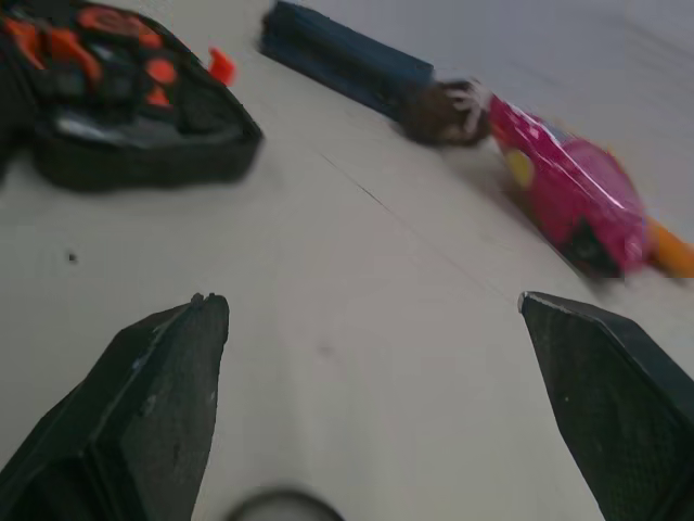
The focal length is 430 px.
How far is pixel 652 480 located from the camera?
0.060 m

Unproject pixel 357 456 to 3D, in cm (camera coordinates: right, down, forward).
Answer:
(0.4, 7.9, 17.2)

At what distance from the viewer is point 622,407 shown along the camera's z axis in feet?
0.214

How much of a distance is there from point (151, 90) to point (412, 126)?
29.0 cm

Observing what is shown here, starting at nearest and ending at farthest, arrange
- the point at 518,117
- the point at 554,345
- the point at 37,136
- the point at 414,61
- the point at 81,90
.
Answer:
the point at 554,345 → the point at 37,136 → the point at 81,90 → the point at 518,117 → the point at 414,61

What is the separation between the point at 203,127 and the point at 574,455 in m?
0.283

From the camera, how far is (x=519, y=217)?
435mm

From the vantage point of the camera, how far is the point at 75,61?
294mm

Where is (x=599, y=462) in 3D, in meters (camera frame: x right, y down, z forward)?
(0.043, 0.034, 0.072)

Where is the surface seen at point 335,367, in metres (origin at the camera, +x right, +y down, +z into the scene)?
(-0.006, 0.050, 0.203)

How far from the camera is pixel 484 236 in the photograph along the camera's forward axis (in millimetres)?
377

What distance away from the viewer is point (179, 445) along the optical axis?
6.9 centimetres

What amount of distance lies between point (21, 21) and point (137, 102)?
0.418 feet

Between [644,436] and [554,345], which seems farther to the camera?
[554,345]

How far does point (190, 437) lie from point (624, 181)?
0.442 meters

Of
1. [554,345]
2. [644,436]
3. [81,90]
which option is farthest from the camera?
[81,90]

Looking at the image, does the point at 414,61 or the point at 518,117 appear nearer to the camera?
the point at 518,117

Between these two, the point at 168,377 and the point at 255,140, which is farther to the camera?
the point at 255,140

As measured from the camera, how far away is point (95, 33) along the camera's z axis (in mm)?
333

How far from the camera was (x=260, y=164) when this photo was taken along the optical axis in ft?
1.057

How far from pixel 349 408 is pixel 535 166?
1.064ft

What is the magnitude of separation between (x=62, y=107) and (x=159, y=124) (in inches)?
2.11

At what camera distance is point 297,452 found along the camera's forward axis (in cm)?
16.5
